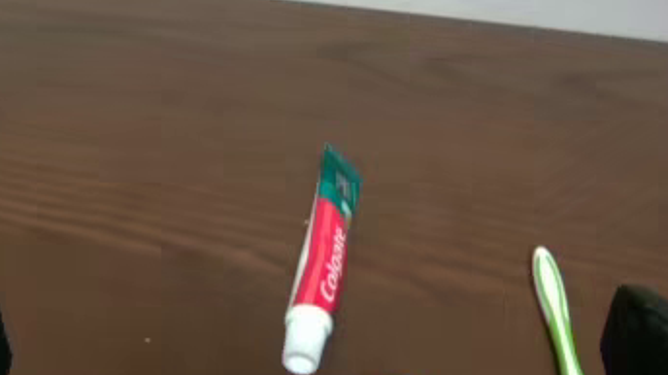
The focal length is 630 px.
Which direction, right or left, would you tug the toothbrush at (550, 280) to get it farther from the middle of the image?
Right.
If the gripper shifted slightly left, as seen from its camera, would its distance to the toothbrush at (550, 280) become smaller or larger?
Larger.
